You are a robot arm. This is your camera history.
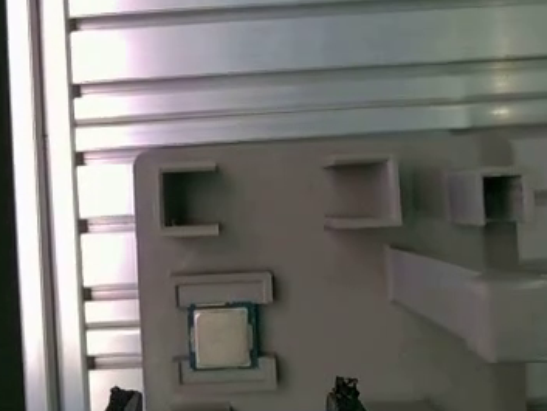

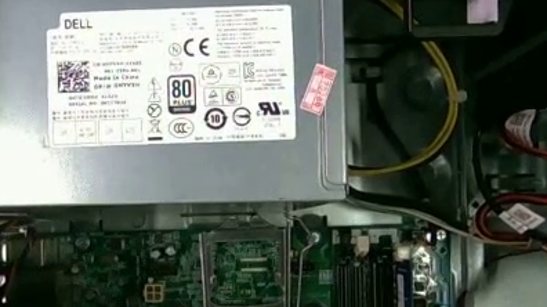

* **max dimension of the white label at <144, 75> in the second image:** 7.8 centimetres.
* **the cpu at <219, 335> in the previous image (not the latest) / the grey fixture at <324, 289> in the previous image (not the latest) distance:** 6.6 centimetres.
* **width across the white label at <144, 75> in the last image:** 4.2 centimetres.
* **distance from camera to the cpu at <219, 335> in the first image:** 33.7 centimetres.
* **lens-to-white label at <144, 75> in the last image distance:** 17.2 centimetres.
